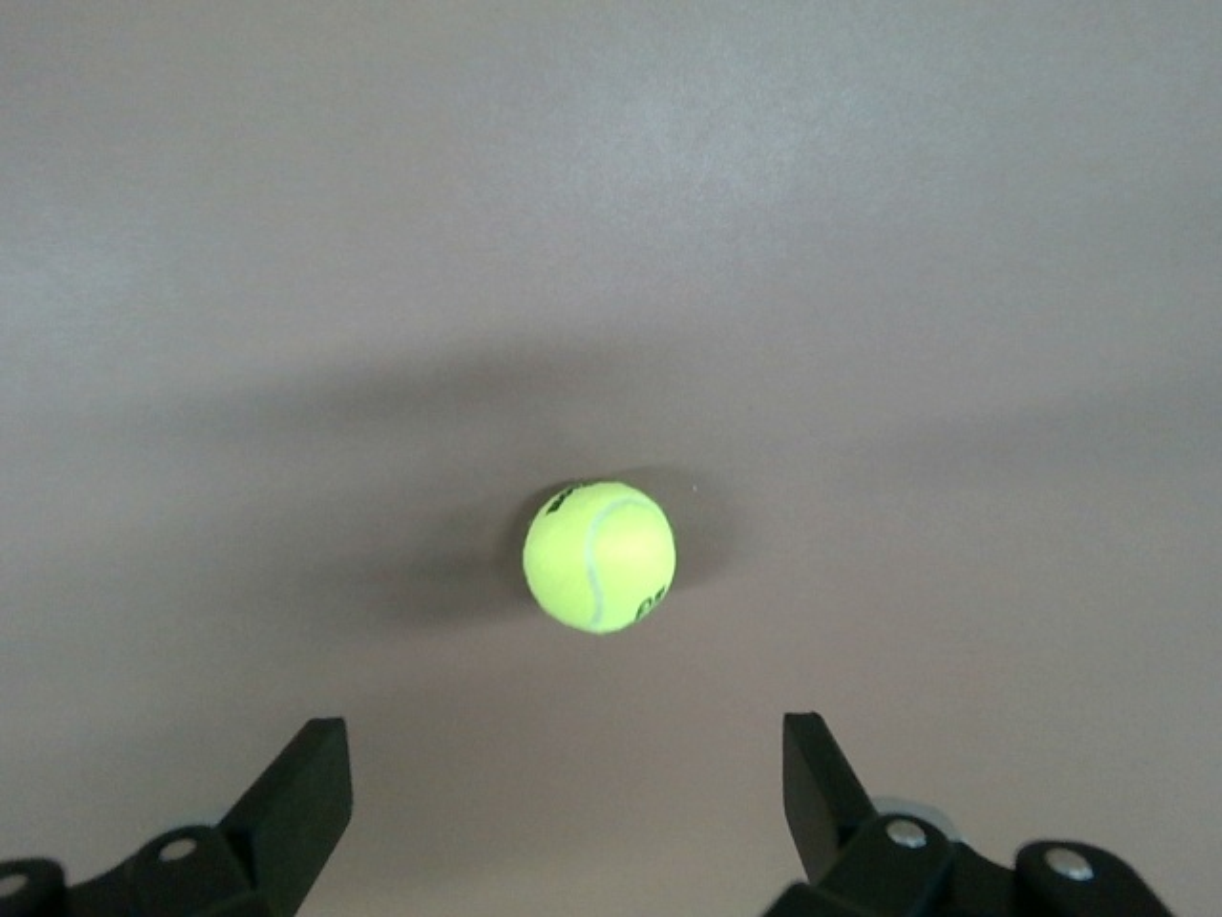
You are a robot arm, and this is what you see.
Edge to edge, how wide is the ball? No need to be exact. Answer: Approximately 0.07 meters.
